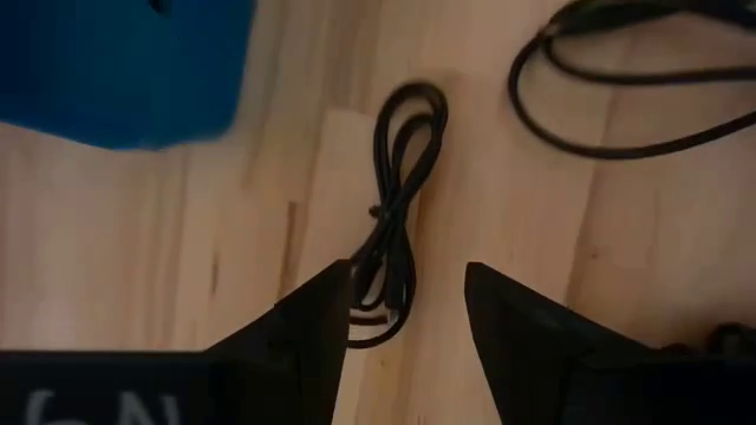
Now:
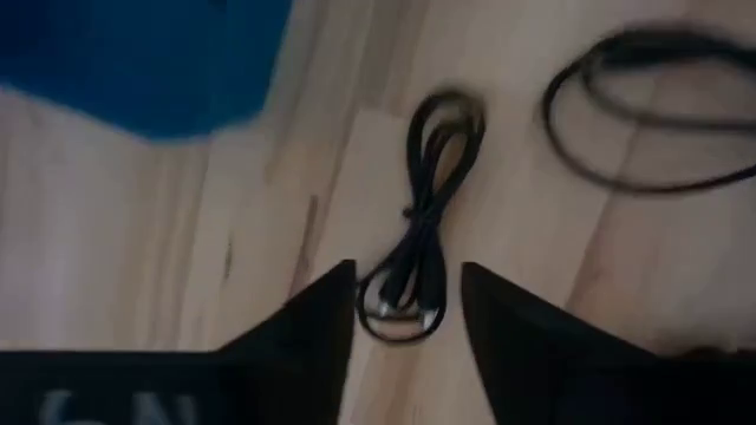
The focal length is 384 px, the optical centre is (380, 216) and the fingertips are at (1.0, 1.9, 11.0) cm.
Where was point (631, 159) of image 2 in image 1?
[612, 124]
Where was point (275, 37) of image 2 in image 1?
[241, 48]
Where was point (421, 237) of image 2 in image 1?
[386, 234]
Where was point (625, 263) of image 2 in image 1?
[624, 240]
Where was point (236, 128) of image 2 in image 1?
[211, 140]
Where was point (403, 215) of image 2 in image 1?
[370, 213]
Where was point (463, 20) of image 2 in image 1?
[420, 13]
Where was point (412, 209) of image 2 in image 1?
[379, 206]
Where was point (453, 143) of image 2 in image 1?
[417, 136]
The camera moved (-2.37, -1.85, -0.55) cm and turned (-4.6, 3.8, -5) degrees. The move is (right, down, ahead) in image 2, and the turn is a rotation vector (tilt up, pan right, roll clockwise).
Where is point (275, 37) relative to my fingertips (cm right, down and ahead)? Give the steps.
Same point in image 1: (241, 48)
Lens distortion: small
Corrected for the turn = (241, 48) rotated by (4.6, -3.8, 5) degrees = (223, -9)
Disparity in x = 223 − 275 = -52 px
Pixels from centre = 223 − 380 = -157 px
Depth = (focal length × move right − pixels from centre × move ahead) ÷ disparity = (384 × (-2.37) − (-157) × (-0.55)) ÷ (-52) = (-910.08 − 86.35) ÷ (-52) = -996.43 ÷ (-52) = 19.2 cm
Right of the camera = (x − centre x) × depth ÷ focal length = (275 − 380) × 19.2 ÷ 384 = -5.2 cm
Down from the camera = (y − centre y) × depth ÷ focal length = (37 − 216) × 19.2 ÷ 384 = -8.9 cm
From the fingertips = (right, down, depth) − fingertips = (-5.2, -8.9, 19.2) − (1.0, 1.9, 11.0) = (-6.2, -10.8, 8.2) cm
Would closing now pinch that exact spot? no
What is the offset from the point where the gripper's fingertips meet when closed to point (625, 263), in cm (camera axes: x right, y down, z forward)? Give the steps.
Same point in image 1: (624, 240)
Lens distortion: small
Corrected for the turn = (624, 240) rotated by (4.6, -3.8, 5) degrees = (587, 228)
Disparity in x = 587 − 625 = -38 px
Pixels from centre = 587 − 380 = 207 px
Depth = (focal length × move right − pixels from centre × move ahead) ÷ disparity = (384 × (-2.37) − 207 × (-0.55)) ÷ (-38) = (-910.08 − (-113.85)) ÷ (-38) = -796.23 ÷ (-38) = 21.0 cm
Right of the camera ≈ 13.6 cm
Down from the camera ≈ 2.6 cm
From the fingertips = (right, down, depth) − fingertips = (13.6, 2.6, 21.0) − (1.0, 1.9, 11.0) = (12.6, 0.7, 10.0) cm
Would closing now pinch that exact spot? no
